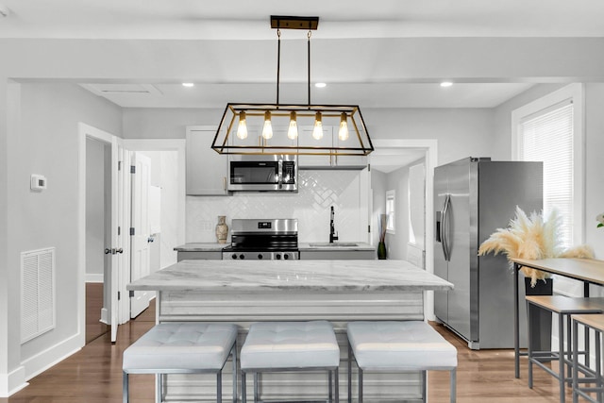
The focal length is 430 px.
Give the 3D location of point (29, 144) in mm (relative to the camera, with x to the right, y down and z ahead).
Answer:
(-2153, -448, 3408)

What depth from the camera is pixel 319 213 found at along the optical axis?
5223mm

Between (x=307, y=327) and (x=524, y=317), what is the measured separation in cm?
256

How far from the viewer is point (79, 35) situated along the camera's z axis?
9.79ft

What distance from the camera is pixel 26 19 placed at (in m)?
2.74

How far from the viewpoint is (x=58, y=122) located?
3.82 meters

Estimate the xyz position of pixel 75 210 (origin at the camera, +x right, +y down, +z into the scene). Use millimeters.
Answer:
(-2115, 88, 4016)

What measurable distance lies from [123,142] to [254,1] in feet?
9.87

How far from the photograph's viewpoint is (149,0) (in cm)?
251

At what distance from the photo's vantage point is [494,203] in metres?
3.98

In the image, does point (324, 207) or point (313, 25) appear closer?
point (313, 25)

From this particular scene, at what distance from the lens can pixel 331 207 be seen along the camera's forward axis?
522 centimetres

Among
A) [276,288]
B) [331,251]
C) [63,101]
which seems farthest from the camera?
[331,251]

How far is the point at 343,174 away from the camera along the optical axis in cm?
524

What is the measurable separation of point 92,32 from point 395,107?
328cm

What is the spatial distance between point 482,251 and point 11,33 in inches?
154

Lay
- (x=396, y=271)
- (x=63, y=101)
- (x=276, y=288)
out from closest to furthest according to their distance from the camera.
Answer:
(x=276, y=288) < (x=396, y=271) < (x=63, y=101)

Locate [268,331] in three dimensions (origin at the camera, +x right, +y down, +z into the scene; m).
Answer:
(-0.18, 0.70, 2.31)

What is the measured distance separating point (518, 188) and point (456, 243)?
78 cm

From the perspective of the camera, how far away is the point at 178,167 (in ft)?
16.8

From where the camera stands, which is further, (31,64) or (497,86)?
(497,86)

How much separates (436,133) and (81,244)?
4006 millimetres

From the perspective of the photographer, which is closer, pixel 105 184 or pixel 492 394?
pixel 492 394
